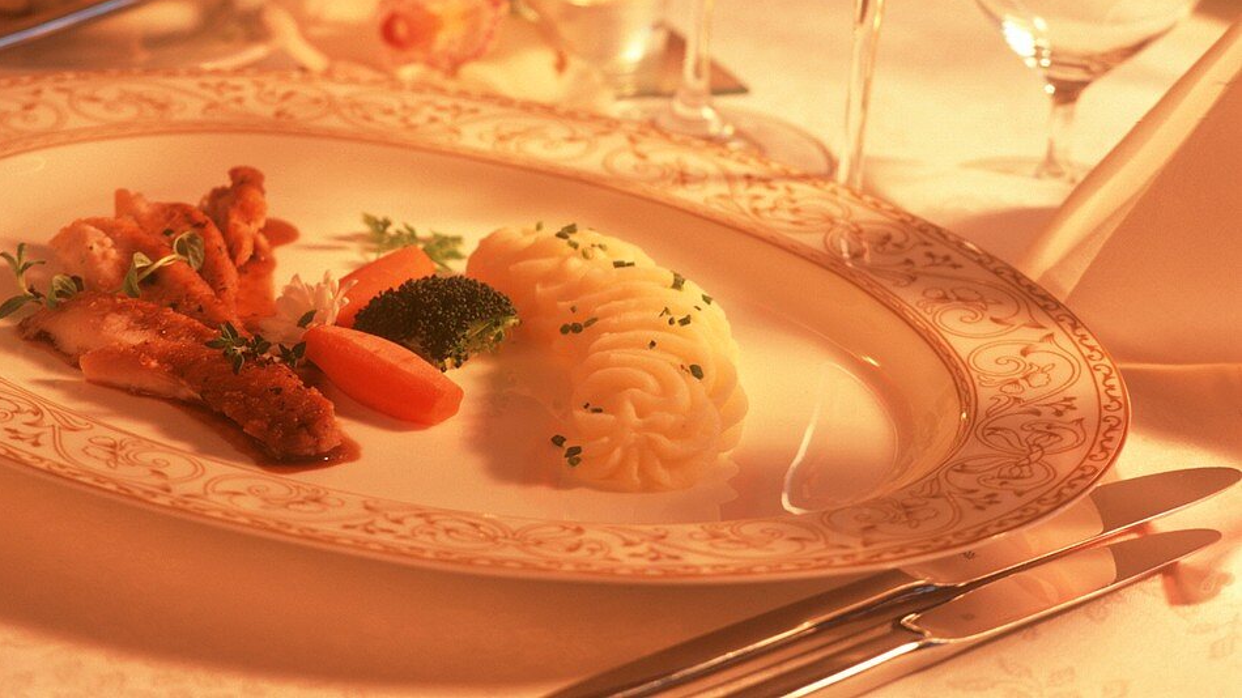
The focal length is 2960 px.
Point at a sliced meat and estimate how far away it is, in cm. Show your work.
Position in the image: (187, 369)
Endpoints: (39, 309), (341, 438)
Size in pixels = √((341 − 39)² + (438 − 309)²) = 328 px
Physical size ≈ 7.9 cm
Depth = focal length × physical size ÷ size in pixels = 2960 × 7.9 ÷ 328 = 71.3 cm
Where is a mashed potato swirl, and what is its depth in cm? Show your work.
Position in the image: (622, 356)
Endpoints: (527, 230), (711, 473)
Size in pixels = √((711 − 527)² + (473 − 230)²) = 305 px
Physical size ≈ 7.5 cm
Depth = focal length × physical size ÷ size in pixels = 2960 × 7.5 ÷ 305 = 72.8 cm
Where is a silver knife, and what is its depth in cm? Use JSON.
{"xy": [122, 0], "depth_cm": 92.1}
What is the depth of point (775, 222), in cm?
80.7
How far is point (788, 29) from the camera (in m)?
1.02
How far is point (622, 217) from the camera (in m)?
0.82
